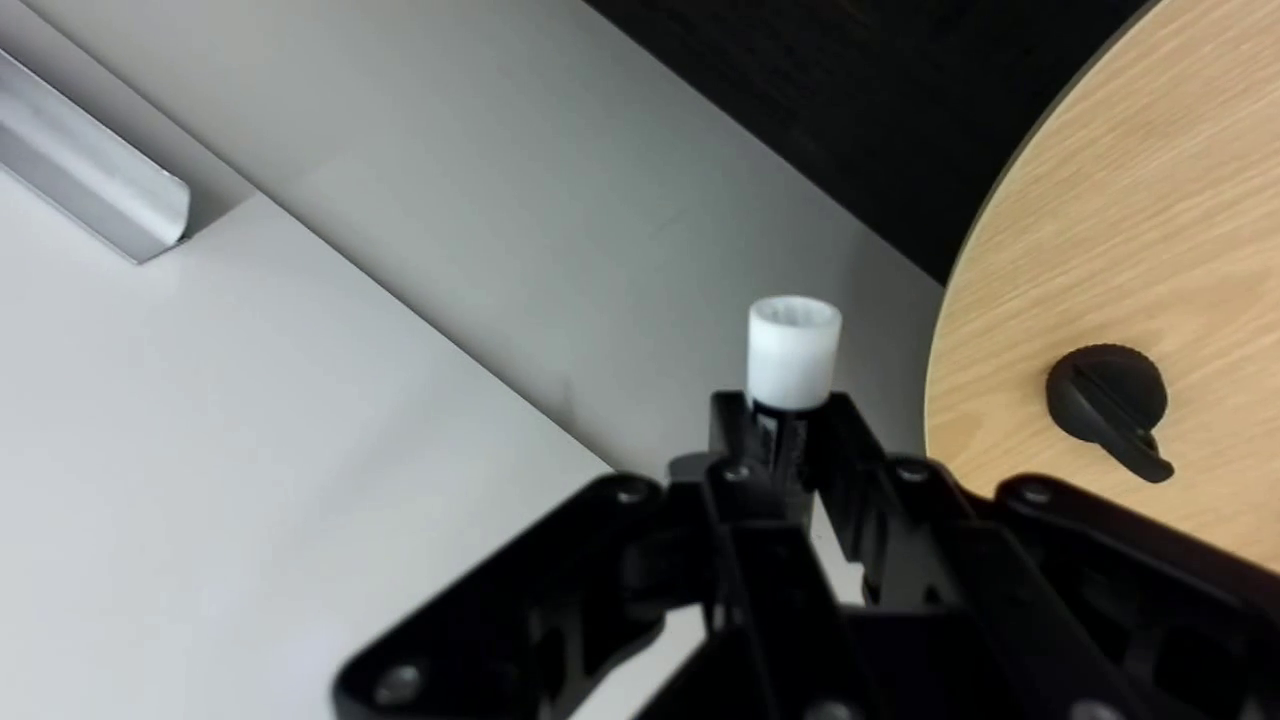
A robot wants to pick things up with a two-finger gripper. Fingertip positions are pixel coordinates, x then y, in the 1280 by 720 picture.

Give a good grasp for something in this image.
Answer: [[1076, 447], [1198, 428]]

